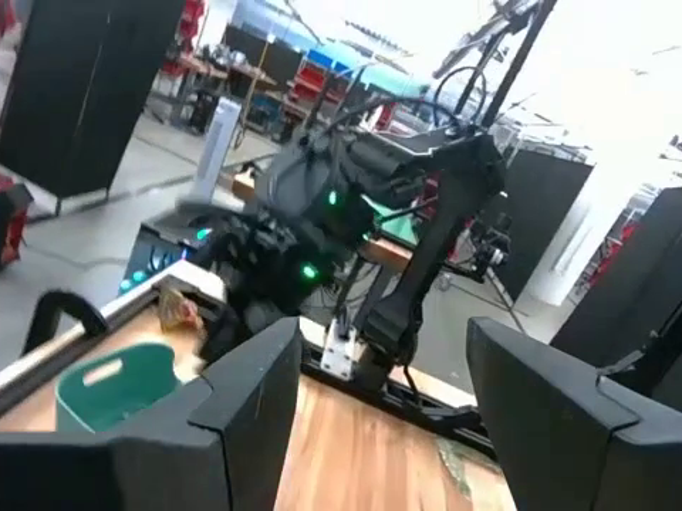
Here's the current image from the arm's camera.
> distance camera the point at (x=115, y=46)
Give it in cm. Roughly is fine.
approximately 261 centimeters
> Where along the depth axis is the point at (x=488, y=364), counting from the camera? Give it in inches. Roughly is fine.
approximately 4 inches
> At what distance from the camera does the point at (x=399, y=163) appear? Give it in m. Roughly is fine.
approximately 0.42 meters
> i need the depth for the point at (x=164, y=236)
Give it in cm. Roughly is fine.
approximately 182 centimeters
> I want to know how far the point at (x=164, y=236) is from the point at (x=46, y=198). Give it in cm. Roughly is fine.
approximately 158 centimeters
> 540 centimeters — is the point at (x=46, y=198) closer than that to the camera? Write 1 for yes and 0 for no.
1
